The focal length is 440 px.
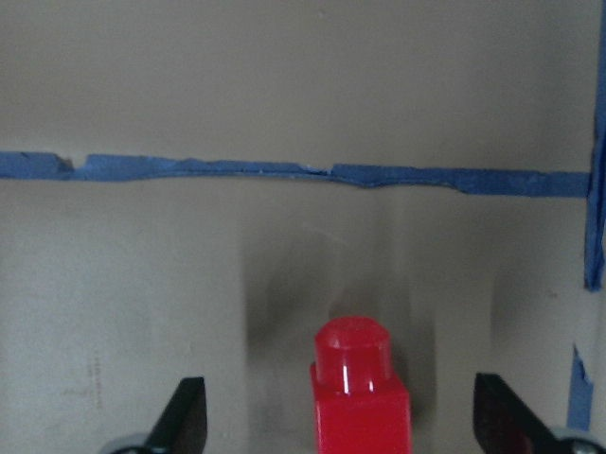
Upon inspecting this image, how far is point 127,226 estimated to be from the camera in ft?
0.54

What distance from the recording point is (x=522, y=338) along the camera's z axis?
17.8 cm

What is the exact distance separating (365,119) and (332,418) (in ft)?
0.35

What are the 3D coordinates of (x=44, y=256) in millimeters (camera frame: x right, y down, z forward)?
(-97, 11, 164)

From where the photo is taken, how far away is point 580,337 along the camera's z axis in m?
0.18

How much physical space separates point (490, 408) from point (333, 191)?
3.51 inches

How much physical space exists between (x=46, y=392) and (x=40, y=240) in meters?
0.06

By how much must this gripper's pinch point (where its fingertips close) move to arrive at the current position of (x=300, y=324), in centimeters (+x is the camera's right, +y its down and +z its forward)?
(-1.3, -1.9, 1.2)

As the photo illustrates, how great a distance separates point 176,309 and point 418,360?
0.10 meters

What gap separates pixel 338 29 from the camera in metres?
0.16

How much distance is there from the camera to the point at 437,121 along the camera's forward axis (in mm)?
167

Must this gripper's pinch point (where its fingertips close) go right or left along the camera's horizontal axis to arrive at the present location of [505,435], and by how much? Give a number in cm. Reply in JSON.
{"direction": "right", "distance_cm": 4.4}

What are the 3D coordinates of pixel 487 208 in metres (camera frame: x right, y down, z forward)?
(0.071, -0.007, 0.172)

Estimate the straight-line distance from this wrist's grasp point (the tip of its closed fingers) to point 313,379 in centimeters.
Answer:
0.9

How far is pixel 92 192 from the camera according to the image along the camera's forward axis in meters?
0.16

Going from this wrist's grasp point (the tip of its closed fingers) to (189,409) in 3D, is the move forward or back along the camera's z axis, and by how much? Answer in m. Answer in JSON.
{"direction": "back", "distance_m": 0.034}

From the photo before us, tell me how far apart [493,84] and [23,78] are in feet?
0.57

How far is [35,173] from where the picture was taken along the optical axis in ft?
0.53

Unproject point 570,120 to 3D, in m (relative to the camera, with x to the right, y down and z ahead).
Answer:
(0.103, -0.041, 0.170)

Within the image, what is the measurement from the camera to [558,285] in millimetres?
177

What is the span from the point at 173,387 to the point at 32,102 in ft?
0.39

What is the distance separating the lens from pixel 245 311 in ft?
0.56
